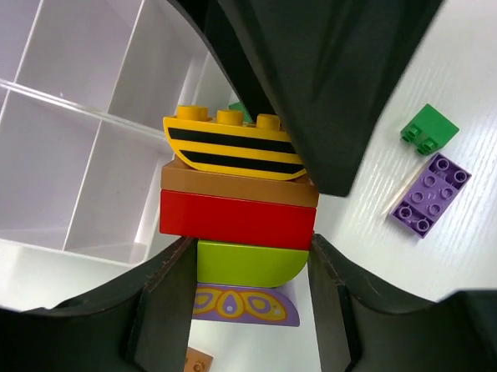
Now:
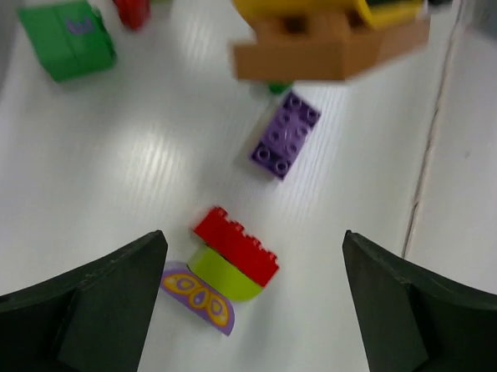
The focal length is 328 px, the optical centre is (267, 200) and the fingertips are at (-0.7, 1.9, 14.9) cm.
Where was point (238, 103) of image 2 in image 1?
[385, 160]
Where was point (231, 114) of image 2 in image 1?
[379, 173]
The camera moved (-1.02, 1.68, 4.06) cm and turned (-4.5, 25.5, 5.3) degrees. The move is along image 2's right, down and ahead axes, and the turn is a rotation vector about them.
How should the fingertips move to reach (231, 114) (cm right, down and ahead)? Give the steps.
In image 1: (379, 173)
Lens distortion: small
With the camera's turn undone = (379, 173) rotated by (4.5, -25.5, -5.3) degrees = (225, 145)
Parallax in y = 145 - 114 = 31 px
Pixels from centre = 145 - 200 = -55 px
Depth = (focal length * move down - pixels from centre * move ahead) / parallax = (328 * 1.68 - (-55) * 4.06) / 31 = (551.04 - (-223.3)) / 31 = 774.34 / 31 = 25.0 cm
Right of the camera = (x - centre x) * depth / focal length = (231 - 267) * 25.0 / 328 = -2.7 cm
Down from the camera = (y - centre y) * depth / focal length = (114 - 200) * 25.0 / 328 = -6.6 cm
Offset = (right, down, depth) - fingertips = (-2.7, -6.6, 25.0) - (-0.7, 1.9, 14.9) = (-2.0, -8.5, 10.1) cm
Would closing now pinch that exact spot? no
